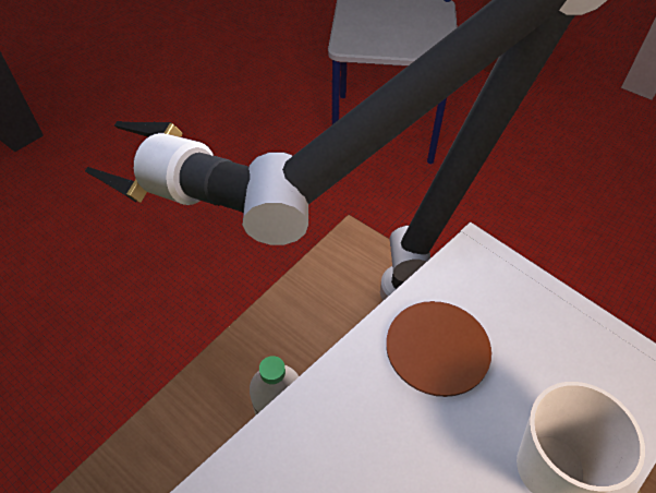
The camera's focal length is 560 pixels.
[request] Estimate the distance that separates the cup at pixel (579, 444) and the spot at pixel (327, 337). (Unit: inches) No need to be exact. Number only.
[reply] 19
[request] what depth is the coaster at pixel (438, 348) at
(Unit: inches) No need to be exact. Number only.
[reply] 20
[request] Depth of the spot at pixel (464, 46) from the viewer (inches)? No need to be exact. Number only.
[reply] 19
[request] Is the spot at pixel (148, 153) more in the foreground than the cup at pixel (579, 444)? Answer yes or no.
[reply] No
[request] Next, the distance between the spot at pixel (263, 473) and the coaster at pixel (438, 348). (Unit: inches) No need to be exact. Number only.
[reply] 7
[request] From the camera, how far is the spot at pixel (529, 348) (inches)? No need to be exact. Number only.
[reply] 20
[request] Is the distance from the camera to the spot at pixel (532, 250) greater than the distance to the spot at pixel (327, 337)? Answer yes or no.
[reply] Yes
